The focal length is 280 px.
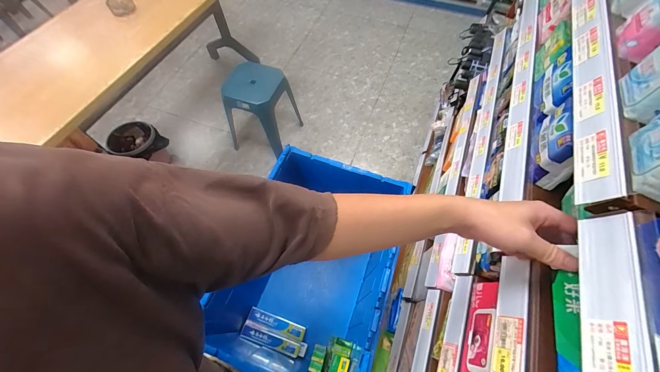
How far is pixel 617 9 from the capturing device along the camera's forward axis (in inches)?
15.51

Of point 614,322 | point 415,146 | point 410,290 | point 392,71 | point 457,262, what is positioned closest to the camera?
point 614,322

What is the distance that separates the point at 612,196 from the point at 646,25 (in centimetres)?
22.6

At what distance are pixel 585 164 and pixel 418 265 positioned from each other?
32.48 inches

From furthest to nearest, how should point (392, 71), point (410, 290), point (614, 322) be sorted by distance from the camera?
point (392, 71), point (410, 290), point (614, 322)

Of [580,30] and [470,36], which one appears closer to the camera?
[580,30]

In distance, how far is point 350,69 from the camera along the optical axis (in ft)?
8.158

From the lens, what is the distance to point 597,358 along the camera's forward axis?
0.736 feet

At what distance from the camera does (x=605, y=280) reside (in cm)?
24.9

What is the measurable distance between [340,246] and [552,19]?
0.709 metres

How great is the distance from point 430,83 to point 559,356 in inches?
94.74

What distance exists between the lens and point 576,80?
0.384 metres

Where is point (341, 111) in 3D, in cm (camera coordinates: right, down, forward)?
(9.3, -58.2, 217.8)

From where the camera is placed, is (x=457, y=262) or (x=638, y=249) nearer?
(x=638, y=249)

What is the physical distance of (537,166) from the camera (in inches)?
17.83

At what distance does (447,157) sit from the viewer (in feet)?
4.092

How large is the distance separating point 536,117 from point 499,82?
0.353 m

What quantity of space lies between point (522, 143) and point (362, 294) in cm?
70.9

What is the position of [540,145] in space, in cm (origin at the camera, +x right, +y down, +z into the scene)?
(34.5, -6.7, 45.6)

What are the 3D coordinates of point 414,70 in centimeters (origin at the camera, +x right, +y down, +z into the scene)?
(75.1, -103.5, 248.4)

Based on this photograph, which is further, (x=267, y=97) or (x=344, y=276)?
(x=267, y=97)

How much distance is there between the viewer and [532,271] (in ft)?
1.191

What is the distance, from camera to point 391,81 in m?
2.443
